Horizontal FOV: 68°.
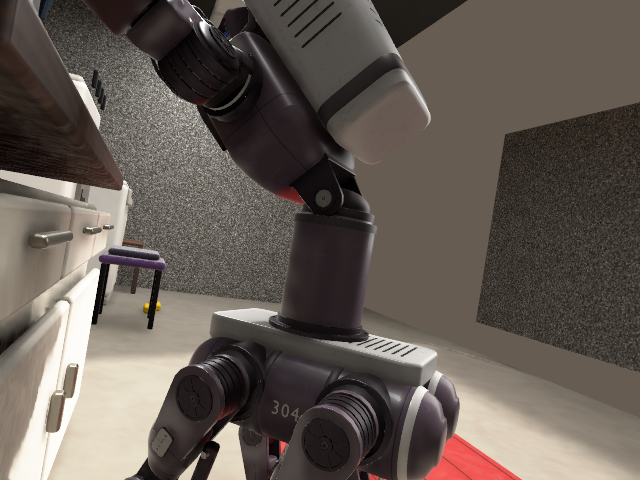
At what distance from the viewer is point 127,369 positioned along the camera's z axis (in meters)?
2.362

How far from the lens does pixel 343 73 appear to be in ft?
2.629

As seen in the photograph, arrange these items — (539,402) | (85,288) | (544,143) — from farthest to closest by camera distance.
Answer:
(544,143)
(539,402)
(85,288)

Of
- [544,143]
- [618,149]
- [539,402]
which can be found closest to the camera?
[539,402]

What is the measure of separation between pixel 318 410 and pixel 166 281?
4995 mm

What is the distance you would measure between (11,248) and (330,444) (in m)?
0.446

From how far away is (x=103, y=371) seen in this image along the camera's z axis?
2.274 meters

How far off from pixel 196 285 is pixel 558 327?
4516 millimetres

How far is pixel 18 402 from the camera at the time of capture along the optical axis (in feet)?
2.084

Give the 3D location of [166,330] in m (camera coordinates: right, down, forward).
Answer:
(-1.094, 0.645, 3.357)

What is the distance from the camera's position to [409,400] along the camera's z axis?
0.725m

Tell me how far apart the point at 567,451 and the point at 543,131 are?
18.227 ft

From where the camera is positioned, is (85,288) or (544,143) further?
(544,143)

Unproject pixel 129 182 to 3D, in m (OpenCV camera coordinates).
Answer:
(-2.080, -0.628, 5.143)

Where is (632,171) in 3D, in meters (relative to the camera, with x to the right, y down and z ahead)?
(3.564, -0.781, 5.373)

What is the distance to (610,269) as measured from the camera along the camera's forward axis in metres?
5.435

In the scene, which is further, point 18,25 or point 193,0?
point 193,0

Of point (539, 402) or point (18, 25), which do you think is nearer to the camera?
point (18, 25)

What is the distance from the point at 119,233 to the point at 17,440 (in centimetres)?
347.6

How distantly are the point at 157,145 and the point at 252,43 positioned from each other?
4.725 metres

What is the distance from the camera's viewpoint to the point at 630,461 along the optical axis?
2.212m

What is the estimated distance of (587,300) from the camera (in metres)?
5.648

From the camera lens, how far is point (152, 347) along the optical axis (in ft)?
9.340
